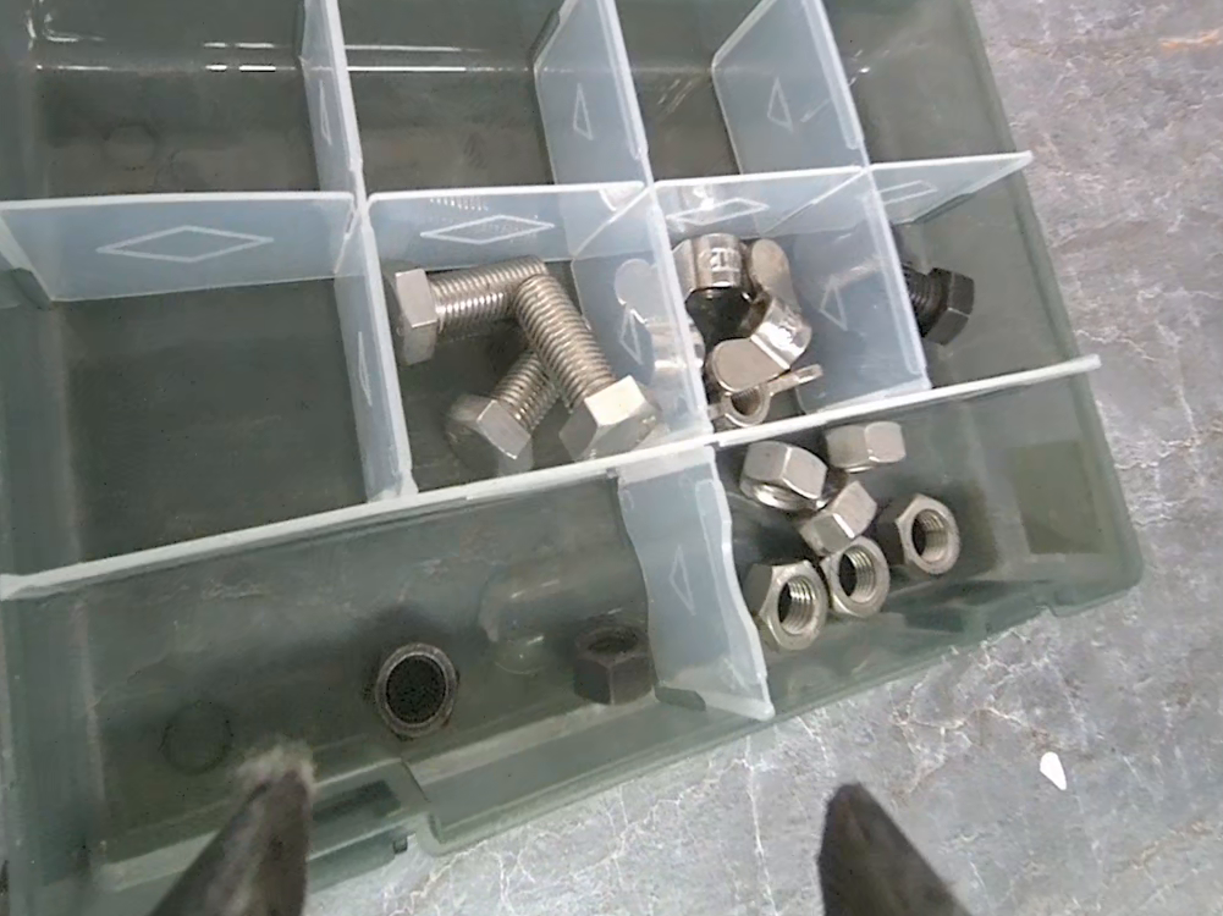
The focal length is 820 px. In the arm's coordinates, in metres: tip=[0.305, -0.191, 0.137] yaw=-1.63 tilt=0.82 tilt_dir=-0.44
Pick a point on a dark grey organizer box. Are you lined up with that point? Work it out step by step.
Dark grey organizer box: at (185, 399)
Where the gripper would land, going straight down: (374, 708)
Error right in the image ≈ -0.051 m
Error up in the image ≈ 0.070 m
Image right, in the arm's axes = (cos(yaw), sin(yaw)) = (cos(-1.63), sin(-1.63)) = (-0.059, -0.998)
Image up, in the arm's axes = (-sin(yaw), cos(yaw)) = (0.998, -0.059)
Move = error right * image right + error up * image up = -0.051 * (-0.059, -0.998) + 0.070 * (0.998, -0.059) = (0.073, 0.047) m
New position = tip + move = (0.305, -0.191) + (0.073, 0.047) = (0.378, -0.144) m
Length of the move = sqrt(0.073^2 + 0.047^2) = 0.087 m
Lined up (within 0.02 m)? 0.087 >= 0.02, so no
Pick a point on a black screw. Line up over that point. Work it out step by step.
Black screw: at (938, 298)
Where the gripper would land, going straight down: (374, 708)
Error right in the image ≈ 0.184 m
Error up in the image ≈ 0.118 m
Image right, in the arm's axes = (cos(yaw), sin(yaw)) = (cos(-1.63), sin(-1.63)) = (-0.059, -0.998)
Image up, in the arm's axes = (-sin(yaw), cos(yaw)) = (0.998, -0.059)
Move = error right * image right + error up * image up = 0.184 * (-0.059, -0.998) + 0.118 * (0.998, -0.059) = (0.107, -0.191) m
New position = tip + move = (0.305, -0.191) + (0.107, -0.191) = (0.412, -0.382) m
Length of the move = sqrt(0.107^2 + (-0.191)^2) = 0.219 m
Lined up before moving (within 0.02 m)? 0.219 >= 0.02, so no
